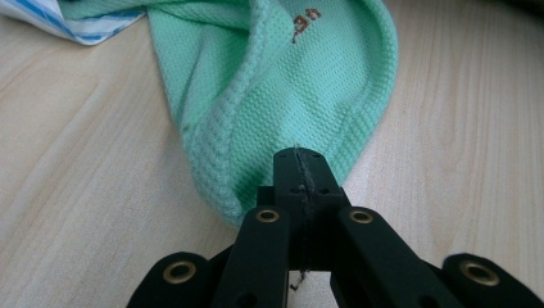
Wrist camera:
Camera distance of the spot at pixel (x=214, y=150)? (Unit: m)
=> 0.088 m.
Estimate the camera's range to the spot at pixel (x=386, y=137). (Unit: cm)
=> 13.4 cm.
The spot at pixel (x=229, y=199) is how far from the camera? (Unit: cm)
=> 8.5 cm.
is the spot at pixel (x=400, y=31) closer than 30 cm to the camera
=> Yes.
